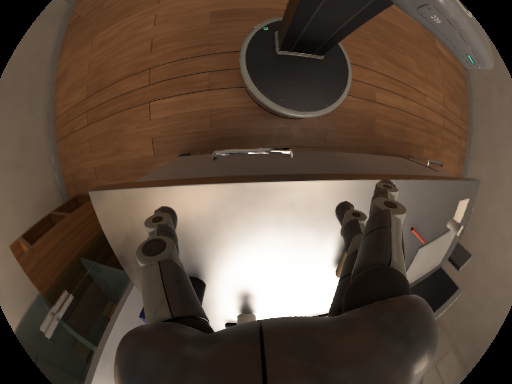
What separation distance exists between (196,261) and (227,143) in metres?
0.793

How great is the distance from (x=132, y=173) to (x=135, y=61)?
880mm

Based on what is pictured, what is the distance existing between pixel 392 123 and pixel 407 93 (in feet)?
1.250

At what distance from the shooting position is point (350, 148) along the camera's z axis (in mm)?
1060

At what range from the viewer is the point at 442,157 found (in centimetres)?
107.2

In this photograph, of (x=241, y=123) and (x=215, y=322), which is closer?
(x=215, y=322)

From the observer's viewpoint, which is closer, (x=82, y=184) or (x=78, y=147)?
(x=78, y=147)

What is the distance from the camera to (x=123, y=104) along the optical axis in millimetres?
863

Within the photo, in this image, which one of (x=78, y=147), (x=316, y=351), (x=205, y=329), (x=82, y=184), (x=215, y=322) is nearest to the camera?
(x=316, y=351)

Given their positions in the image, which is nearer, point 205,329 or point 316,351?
point 316,351

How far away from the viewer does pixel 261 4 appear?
63.5 cm

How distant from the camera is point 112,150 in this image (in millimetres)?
989

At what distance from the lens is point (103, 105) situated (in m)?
0.835

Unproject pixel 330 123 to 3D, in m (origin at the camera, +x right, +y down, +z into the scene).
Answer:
(0.500, -0.459, 0.993)

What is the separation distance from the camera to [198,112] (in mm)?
946

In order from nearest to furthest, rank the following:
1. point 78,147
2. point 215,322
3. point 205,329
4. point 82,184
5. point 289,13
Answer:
point 205,329, point 289,13, point 215,322, point 78,147, point 82,184

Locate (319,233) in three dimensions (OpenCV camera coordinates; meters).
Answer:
(0.158, 0.104, 0.393)

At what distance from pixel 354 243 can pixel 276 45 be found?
885 millimetres

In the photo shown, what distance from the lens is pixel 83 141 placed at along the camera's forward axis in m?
0.920

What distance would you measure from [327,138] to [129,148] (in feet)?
4.731

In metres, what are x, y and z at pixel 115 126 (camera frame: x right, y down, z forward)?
(-1.091, -0.508, 0.920)

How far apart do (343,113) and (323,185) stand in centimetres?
93.1

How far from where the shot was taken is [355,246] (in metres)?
0.092
